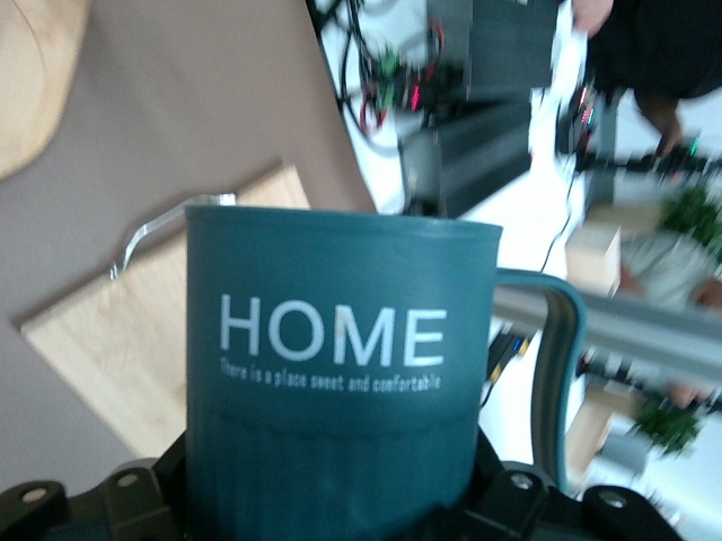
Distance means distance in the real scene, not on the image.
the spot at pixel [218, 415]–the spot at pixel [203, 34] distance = 13.2 inches
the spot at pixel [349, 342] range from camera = 3.0 inches
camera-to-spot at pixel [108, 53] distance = 11.4 inches
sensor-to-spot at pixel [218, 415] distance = 3.4 inches
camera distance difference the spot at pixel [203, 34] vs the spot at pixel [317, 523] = 9.8 inches
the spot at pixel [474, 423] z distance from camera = 3.9 inches
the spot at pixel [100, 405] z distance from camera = 12.5 inches
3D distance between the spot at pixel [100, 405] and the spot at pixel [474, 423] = 12.4 inches
